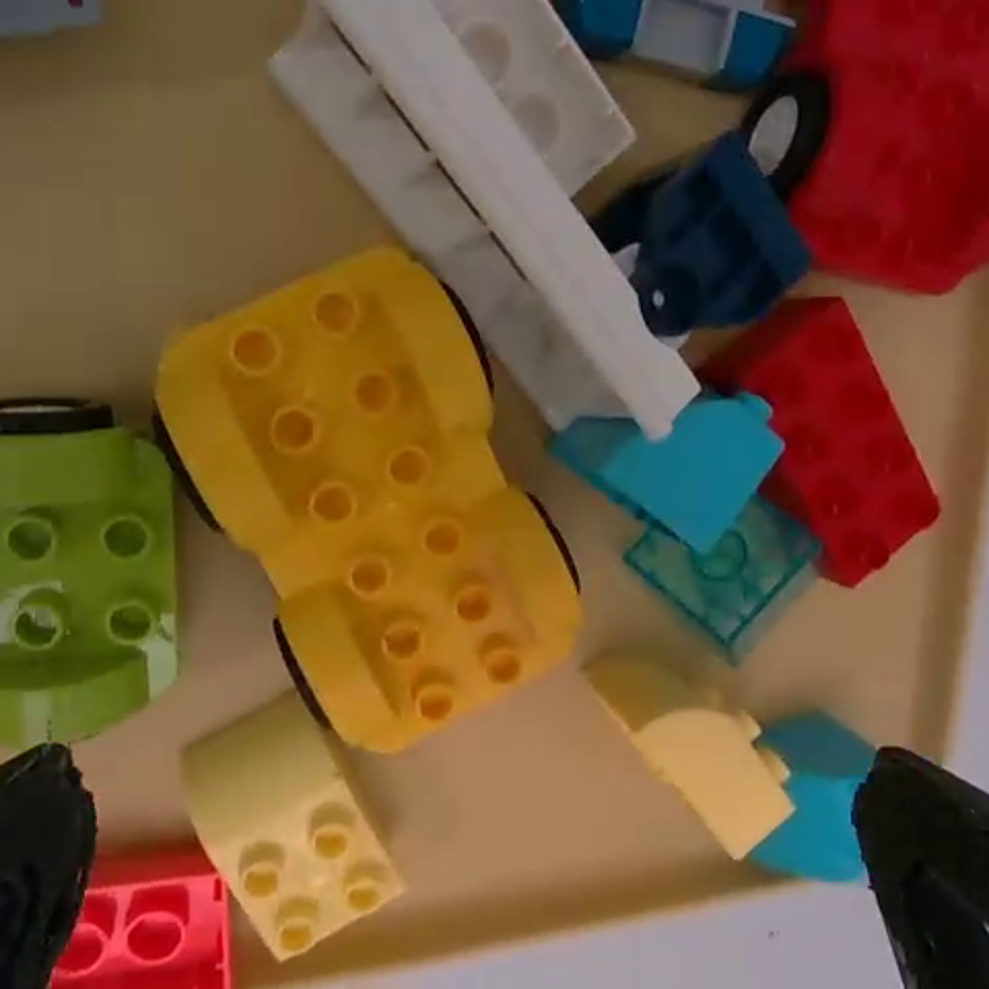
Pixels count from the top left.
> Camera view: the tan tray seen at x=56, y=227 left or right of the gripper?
Left.
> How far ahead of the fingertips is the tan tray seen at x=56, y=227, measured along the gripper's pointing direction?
About 0.091 meters.
